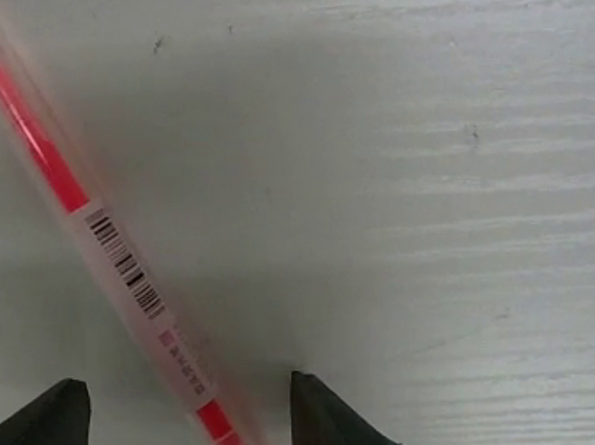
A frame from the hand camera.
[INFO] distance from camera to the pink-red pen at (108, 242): 14.4 centimeters
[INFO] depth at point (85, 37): 13.5 centimeters
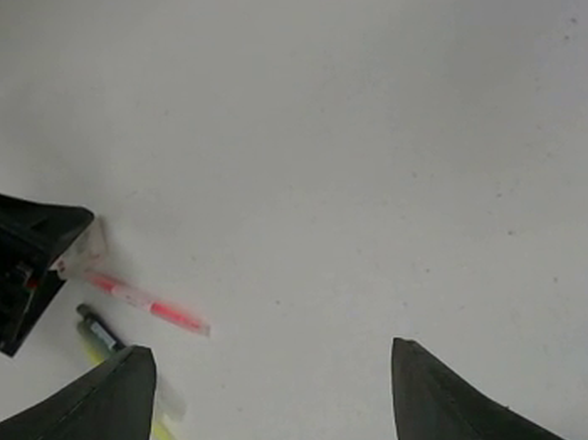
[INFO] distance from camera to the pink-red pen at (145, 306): 47.0 centimeters
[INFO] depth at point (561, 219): 27.6 centimeters
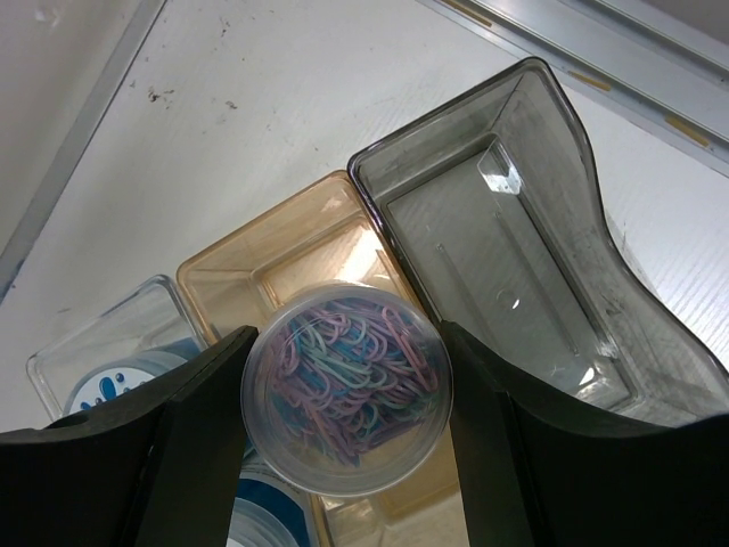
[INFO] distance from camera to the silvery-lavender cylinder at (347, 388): 12.1 centimeters
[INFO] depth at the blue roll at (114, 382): 16.8 centimeters
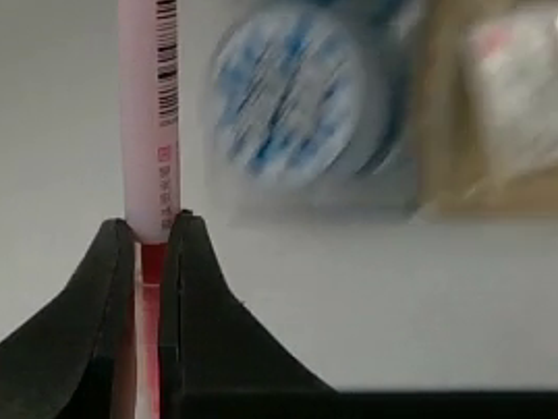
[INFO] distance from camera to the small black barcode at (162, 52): 11.8 centimeters
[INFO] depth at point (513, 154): 29.1 centimeters
